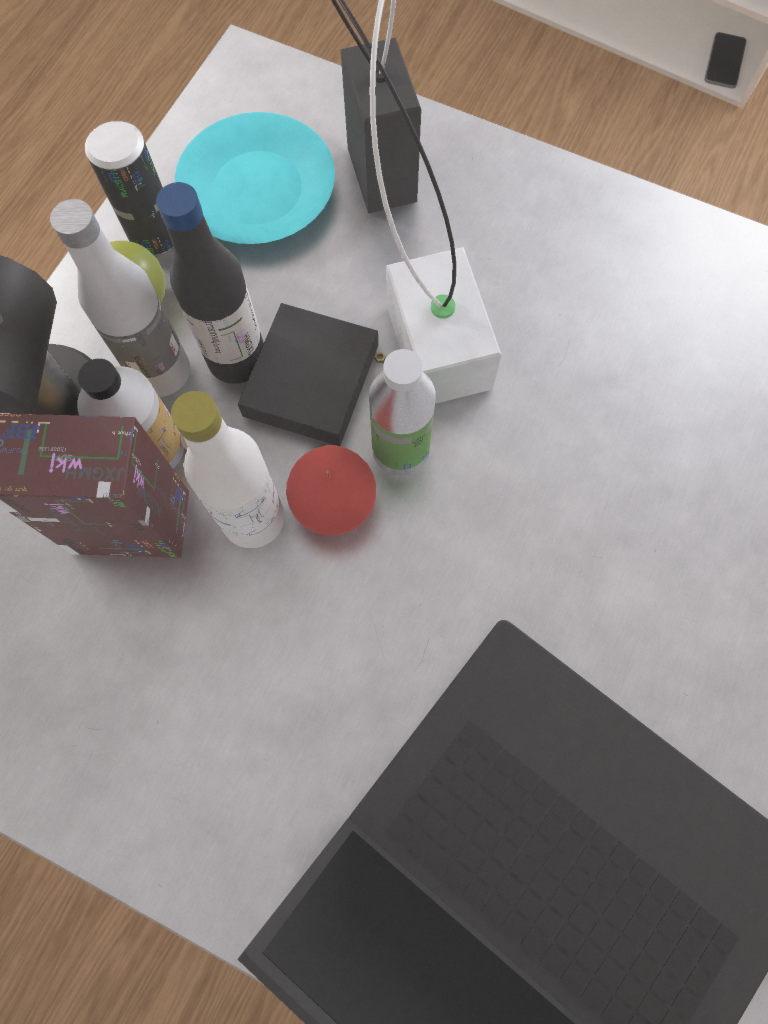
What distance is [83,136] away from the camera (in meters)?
1.71

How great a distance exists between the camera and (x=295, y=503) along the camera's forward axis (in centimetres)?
68.7

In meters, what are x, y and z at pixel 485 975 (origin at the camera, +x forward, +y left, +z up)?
(0.579, -0.074, -0.338)

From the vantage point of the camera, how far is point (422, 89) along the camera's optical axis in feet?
5.71

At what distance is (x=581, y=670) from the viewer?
2.285 feet

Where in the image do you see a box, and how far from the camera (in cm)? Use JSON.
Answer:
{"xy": [309, 374], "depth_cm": 75.6}

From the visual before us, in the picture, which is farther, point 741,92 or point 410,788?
point 741,92

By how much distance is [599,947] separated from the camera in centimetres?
61.9

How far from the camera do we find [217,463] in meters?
0.57

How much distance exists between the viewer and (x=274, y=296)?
2.677 feet

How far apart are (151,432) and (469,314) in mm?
302

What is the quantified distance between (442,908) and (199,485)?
378mm

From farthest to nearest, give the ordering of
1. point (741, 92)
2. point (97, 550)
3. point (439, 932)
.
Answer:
point (741, 92) → point (97, 550) → point (439, 932)

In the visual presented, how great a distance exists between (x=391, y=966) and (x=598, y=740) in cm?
25.0

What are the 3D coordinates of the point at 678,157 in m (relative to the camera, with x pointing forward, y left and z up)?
(1.676, -0.621, 0.748)

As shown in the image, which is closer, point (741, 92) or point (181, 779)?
point (181, 779)

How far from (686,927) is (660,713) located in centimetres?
16.4

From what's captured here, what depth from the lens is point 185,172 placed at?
844 millimetres
